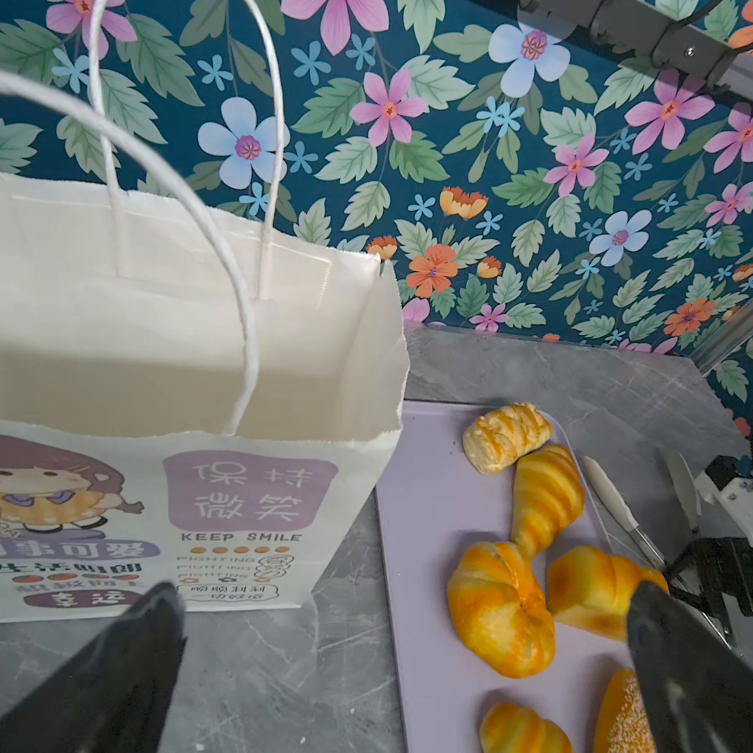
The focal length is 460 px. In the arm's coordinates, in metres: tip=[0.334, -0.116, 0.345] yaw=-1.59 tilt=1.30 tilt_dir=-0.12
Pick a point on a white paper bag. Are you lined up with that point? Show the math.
White paper bag: pixel (97, 328)
Spot straight below the gripper: below the picture
Offset right in the picture ≈ -0.149 m
Offset up in the picture ≈ 0.181 m
Picture right, in the arm's axes = (cos(yaw), sin(yaw)) = (cos(-1.59), sin(-1.59)) = (-0.019, -1.000)
Picture up, in the arm's axes = (-sin(yaw), cos(yaw)) = (1.000, -0.019)
Move = offset right × picture right + offset up × picture up = -0.149 × (-0.019, -1.000) + 0.181 × (1.000, -0.019) = (0.184, 0.146) m
Goal = tip + move = (0.334, -0.116) + (0.184, 0.146) = (0.518, 0.030) m
Distance to move = √(0.184² + 0.146²) = 0.235 m
Lined up (within 0.02 m)? 0.235 ≥ 0.02, so no
